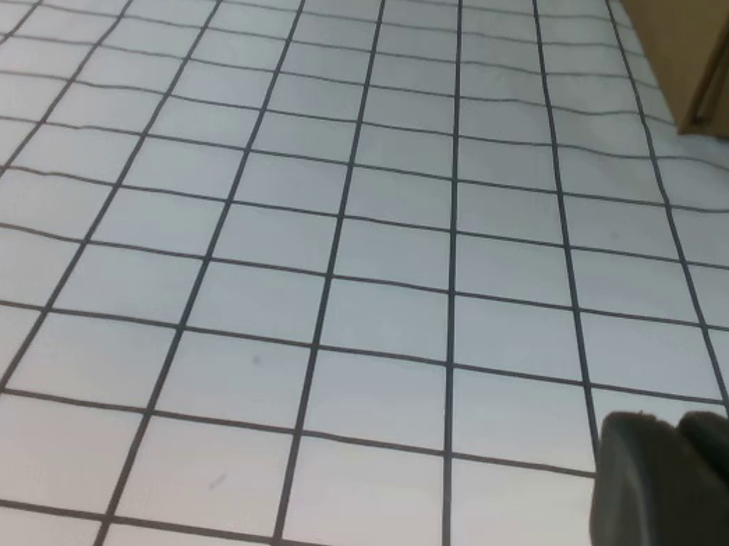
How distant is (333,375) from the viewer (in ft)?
0.930

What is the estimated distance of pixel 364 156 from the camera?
389mm

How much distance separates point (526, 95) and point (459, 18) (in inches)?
3.69

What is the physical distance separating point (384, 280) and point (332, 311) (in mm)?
27

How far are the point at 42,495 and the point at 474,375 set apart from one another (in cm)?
14.1

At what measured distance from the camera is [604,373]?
29.5 centimetres

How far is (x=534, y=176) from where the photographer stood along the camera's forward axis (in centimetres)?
38.9

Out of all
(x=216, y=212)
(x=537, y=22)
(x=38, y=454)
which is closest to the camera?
(x=38, y=454)

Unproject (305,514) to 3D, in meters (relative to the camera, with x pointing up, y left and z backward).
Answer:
(-0.069, 0.017, -0.241)

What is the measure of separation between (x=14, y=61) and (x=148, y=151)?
10.7 centimetres

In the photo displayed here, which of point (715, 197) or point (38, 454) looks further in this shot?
point (715, 197)

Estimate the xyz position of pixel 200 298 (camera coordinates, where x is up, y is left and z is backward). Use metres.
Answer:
(-0.009, 0.060, -0.306)

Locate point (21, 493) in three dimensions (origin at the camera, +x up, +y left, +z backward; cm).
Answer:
(-6.3, 9.7, -23.9)

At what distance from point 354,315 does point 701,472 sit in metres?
0.215

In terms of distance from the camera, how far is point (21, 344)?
0.927ft

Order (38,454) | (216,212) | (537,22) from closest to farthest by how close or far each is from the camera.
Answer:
1. (38,454)
2. (216,212)
3. (537,22)

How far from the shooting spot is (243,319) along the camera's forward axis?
0.300 metres

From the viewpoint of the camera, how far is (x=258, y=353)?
0.288 m

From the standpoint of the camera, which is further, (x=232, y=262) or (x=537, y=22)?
(x=537, y=22)

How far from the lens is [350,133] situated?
404mm

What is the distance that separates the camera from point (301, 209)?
0.354 m

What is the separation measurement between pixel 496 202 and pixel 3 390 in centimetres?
21.1

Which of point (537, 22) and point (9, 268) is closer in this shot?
point (9, 268)
